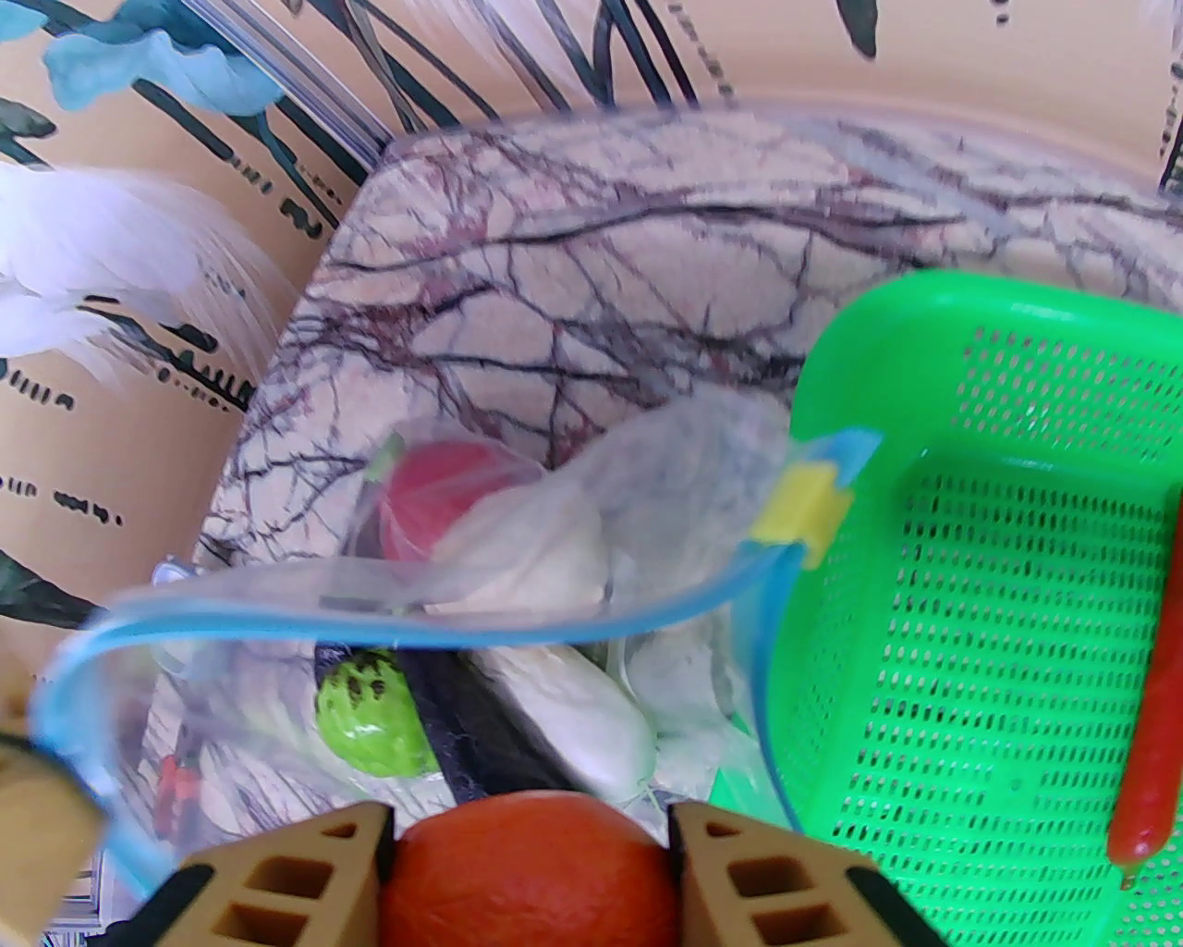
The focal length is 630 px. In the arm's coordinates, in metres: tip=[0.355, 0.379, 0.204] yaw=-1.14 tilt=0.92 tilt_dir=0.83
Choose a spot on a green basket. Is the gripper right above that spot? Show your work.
Green basket: at (958, 669)
Going straight down, the gripper lands at: (548, 788)
Offset right in the picture ≈ 0.105 m
Offset up in the picture ≈ 0.009 m
Picture right, in the arm's axes = (cos(yaw), sin(yaw)) = (cos(-1.14), sin(-1.14)) = (0.418, -0.909)
Picture up, in the arm's axes = (-sin(yaw), cos(yaw)) = (0.909, 0.418)
Move = offset right × picture right + offset up × picture up = 0.105 × (0.418, -0.909) + 0.009 × (0.909, 0.418) = (0.052, -0.092) m
New position = tip + move = (0.355, 0.379) + (0.052, -0.092) = (0.407, 0.287) m
Distance to move = √(0.052² + (-0.092)²) = 0.106 m
Lined up (within 0.02 m)? 0.106 ≥ 0.02, so no
